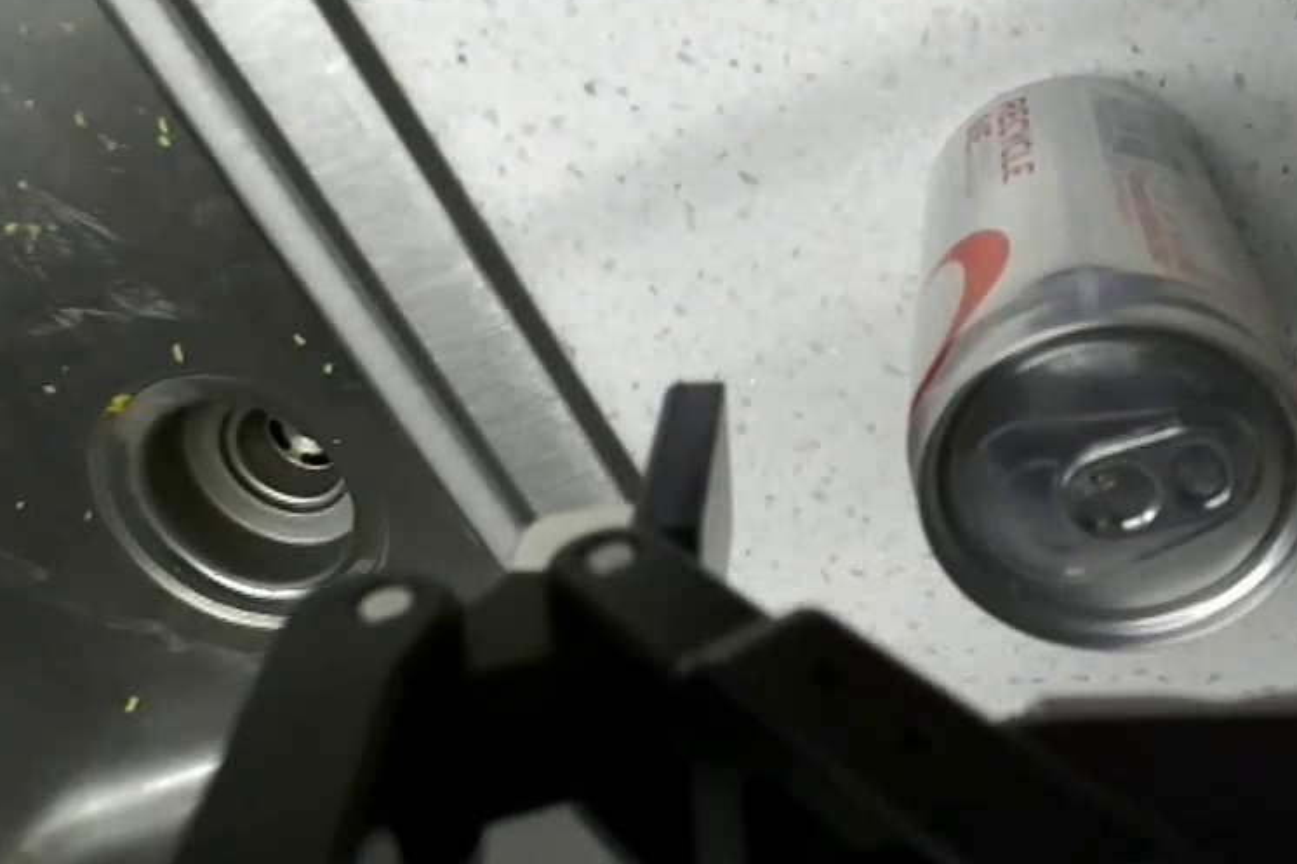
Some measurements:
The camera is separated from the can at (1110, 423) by 17.4 cm.
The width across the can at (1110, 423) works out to 5.3 cm.
